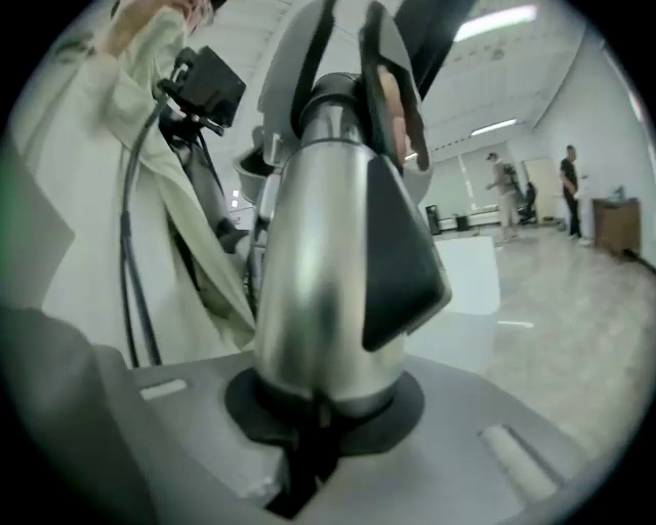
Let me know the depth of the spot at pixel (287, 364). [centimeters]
Approximately 9 cm.
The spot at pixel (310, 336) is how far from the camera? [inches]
Estimated at 4 in.
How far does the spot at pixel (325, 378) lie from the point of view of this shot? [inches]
Around 3 in.
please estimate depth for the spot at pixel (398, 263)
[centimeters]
Close to 9 cm.
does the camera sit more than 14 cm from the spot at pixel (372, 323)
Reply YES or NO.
NO.
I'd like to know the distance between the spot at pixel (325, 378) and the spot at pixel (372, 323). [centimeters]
approx 5 cm
